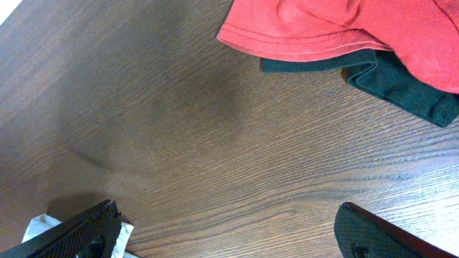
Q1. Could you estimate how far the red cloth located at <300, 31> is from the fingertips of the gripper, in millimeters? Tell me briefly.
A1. That's about 179 mm.

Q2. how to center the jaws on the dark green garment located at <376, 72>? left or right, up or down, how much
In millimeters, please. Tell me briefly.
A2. Shift it 121 mm right and 34 mm up.

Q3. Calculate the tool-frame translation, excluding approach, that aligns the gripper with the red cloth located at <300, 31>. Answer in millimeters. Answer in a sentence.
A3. It's 64 mm right and 64 mm up in the gripper's frame.

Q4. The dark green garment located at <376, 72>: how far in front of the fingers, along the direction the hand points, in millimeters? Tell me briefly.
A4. Still 119 mm.

